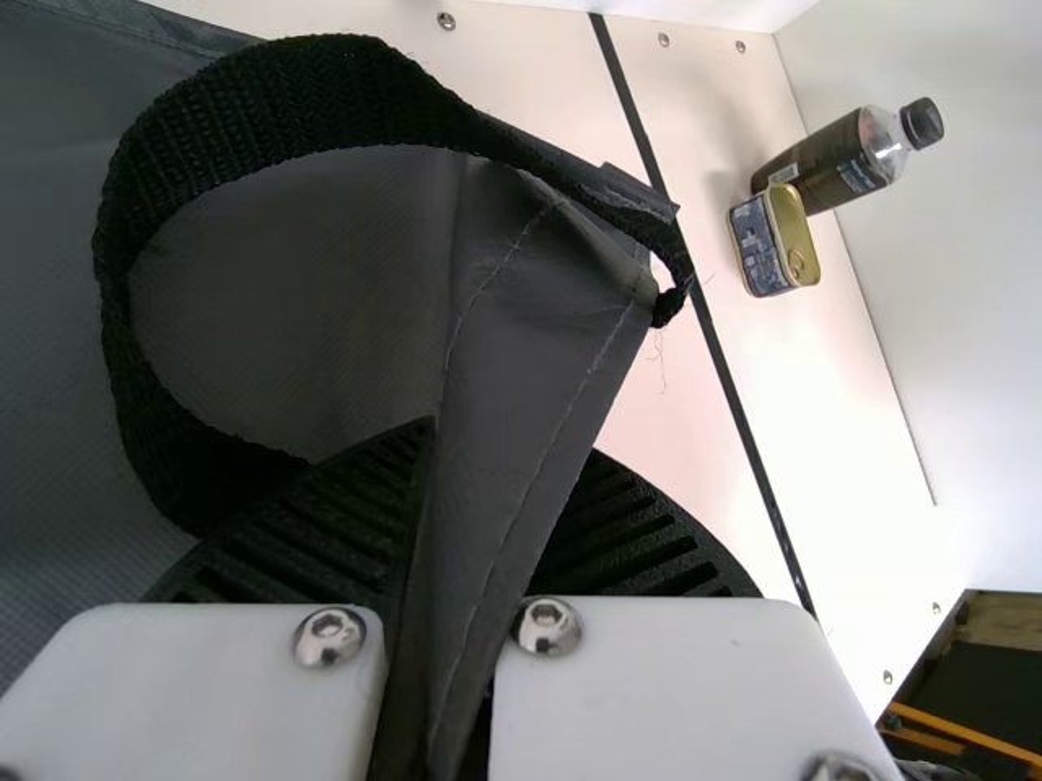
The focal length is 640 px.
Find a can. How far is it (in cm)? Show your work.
Position in the image: (775, 253)
Edges: (760, 193), (785, 291)
Apparent size = sqrt((785 - 760)^2 + (291 - 193)^2) = 101 px
Physical size: about 9.6 cm
Distance from the camera = focal length * physical size / apparent size = 640 * 9.6 / 101 = 60.8 cm
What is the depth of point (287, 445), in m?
0.291
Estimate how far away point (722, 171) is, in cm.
63.9
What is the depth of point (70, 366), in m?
0.253
